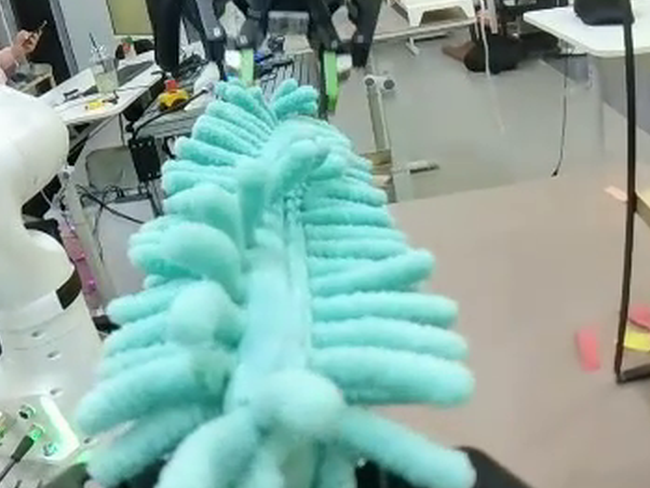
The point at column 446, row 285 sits 0.7 m from the camera.
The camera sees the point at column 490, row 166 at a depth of 3.0 m.
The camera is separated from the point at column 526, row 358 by 0.6 m.
